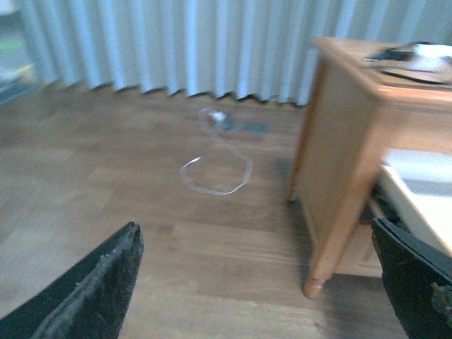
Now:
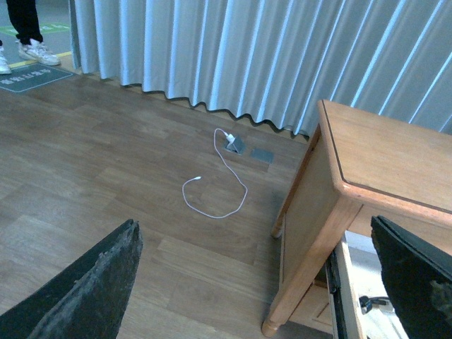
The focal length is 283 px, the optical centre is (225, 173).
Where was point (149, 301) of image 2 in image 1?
[176, 290]
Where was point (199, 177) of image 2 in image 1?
[196, 159]
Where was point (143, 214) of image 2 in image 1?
[146, 205]
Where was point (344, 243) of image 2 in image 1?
[387, 166]
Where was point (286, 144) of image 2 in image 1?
[275, 114]
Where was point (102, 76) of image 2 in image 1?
[68, 82]
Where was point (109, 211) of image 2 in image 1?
[110, 209]
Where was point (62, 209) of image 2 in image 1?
[57, 217]
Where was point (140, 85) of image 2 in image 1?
[111, 84]
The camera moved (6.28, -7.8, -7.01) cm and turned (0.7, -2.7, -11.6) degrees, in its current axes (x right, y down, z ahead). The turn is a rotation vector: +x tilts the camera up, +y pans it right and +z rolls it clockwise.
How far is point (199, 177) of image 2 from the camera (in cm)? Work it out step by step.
Same point in image 1: (196, 159)
Lens distortion: small
Without the rotation = (196, 159) rotated by (-0.7, 2.7, 11.6) degrees = (212, 158)
Disparity in y = 158 - 177 = -19 px
Pixels from centre = 158 - 173 = -15 px
Depth = (focal length * move down - pixels from centre * move ahead) / disparity = (283 * (-7.8) - (-15) * (-7.01)) / (-19) = (-2207.4 - 105.15) / (-19) = -2312.55 / (-19) = 121.7 cm
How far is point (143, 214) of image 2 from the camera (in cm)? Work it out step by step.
Same point in image 1: (146, 205)
Lens distortion: small
Without the rotation = (146, 205) rotated by (-0.7, 2.7, 11.6) degrees = (155, 193)
Disparity in y = 193 - 214 = -21 px
Pixels from centre = 193 - 173 = 20 px
Depth = (focal length * move down - pixels from centre * move ahead) / disparity = (283 * (-7.8) - 20 * (-7.01)) / (-21) = (-2207.4 - (-140.2)) / (-21) = -2067.2 / (-21) = 98.4 cm
